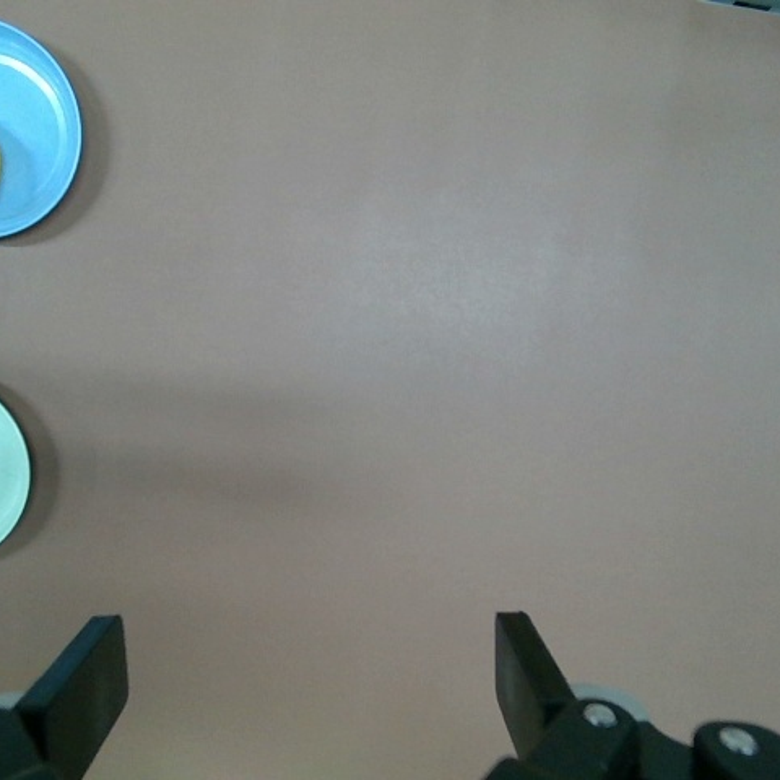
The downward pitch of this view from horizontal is 83°.
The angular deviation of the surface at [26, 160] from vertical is 89°.
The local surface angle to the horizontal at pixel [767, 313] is 0°.
